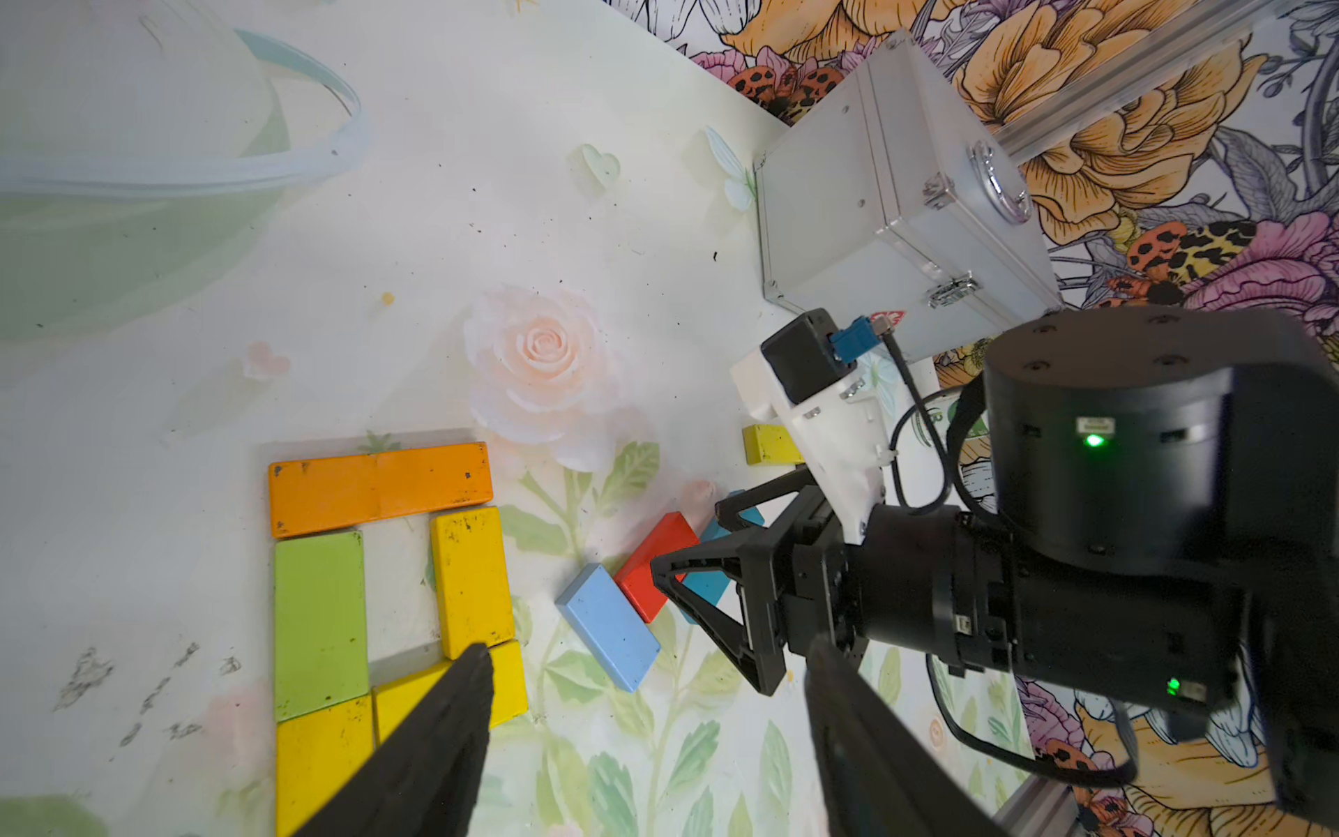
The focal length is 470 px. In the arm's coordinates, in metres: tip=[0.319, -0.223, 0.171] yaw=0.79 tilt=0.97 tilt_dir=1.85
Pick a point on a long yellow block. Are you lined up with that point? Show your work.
Long yellow block: at (397, 695)
Where the gripper would land, going straight down: (462, 621)
Offset right in the image: about -0.023 m
Offset up in the image: about -0.025 m
Image right, in the arm's axes = (cos(yaw), sin(yaw)) = (cos(0.79), sin(0.79)) = (0.704, 0.710)
Image up, in the arm's axes = (-sin(yaw), cos(yaw)) = (-0.710, 0.704)
Move = offset right * image right + offset up * image up = -0.023 * (0.704, 0.710) + (-0.025) * (-0.710, 0.704) = (0.002, -0.034) m
New position = tip + move = (0.319, -0.223) + (0.002, -0.034) = (0.321, -0.257) m
Length of the move = sqrt(0.002^2 + (-0.034)^2) = 0.034 m
Lined up (within 0.02 m)? 0.034 >= 0.02, so no
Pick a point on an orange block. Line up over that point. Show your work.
Orange block: at (337, 492)
Where the gripper would land, going straight down: (462, 621)
Offset right in the image: about -0.057 m
Offset up in the image: about 0.049 m
Image right, in the arm's axes = (cos(yaw), sin(yaw)) = (cos(0.79), sin(0.79)) = (0.704, 0.710)
Image up, in the arm's axes = (-sin(yaw), cos(yaw)) = (-0.710, 0.704)
Move = offset right * image right + offset up * image up = -0.057 * (0.704, 0.710) + 0.049 * (-0.710, 0.704) = (-0.075, -0.006) m
New position = tip + move = (0.319, -0.223) + (-0.075, -0.006) = (0.244, -0.229) m
Length of the move = sqrt((-0.075)^2 + (-0.006)^2) = 0.075 m
Lined up before moving (within 0.02 m)? 0.075 >= 0.02, so no
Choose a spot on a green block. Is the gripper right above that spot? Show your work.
Green block: at (318, 565)
Where the gripper would land, going straight down: (462, 621)
Offset right in the image: about -0.059 m
Offset up in the image: about 0.022 m
Image right, in the arm's axes = (cos(yaw), sin(yaw)) = (cos(0.79), sin(0.79)) = (0.704, 0.710)
Image up, in the arm's axes = (-sin(yaw), cos(yaw)) = (-0.710, 0.704)
Move = offset right * image right + offset up * image up = -0.059 * (0.704, 0.710) + 0.022 * (-0.710, 0.704) = (-0.057, -0.026) m
New position = tip + move = (0.319, -0.223) + (-0.057, -0.026) = (0.262, -0.249) m
Length of the move = sqrt((-0.057)^2 + (-0.026)^2) = 0.063 m
Lined up (within 0.02 m)? 0.063 >= 0.02, so no
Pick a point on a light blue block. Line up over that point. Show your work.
Light blue block: at (597, 612)
Where the gripper would land, going straight down: (462, 621)
Offset right in the image: about 0.067 m
Offset up in the image: about 0.000 m
Image right, in the arm's axes = (cos(yaw), sin(yaw)) = (cos(0.79), sin(0.79)) = (0.704, 0.710)
Image up, in the arm's axes = (-sin(yaw), cos(yaw)) = (-0.710, 0.704)
Move = offset right * image right + offset up * image up = 0.067 * (0.704, 0.710) + 0.000 * (-0.710, 0.704) = (0.047, 0.048) m
New position = tip + move = (0.319, -0.223) + (0.047, 0.048) = (0.366, -0.175) m
Length of the move = sqrt(0.047^2 + 0.048^2) = 0.067 m
Lined up before moving (within 0.02 m)? 0.067 >= 0.02, so no
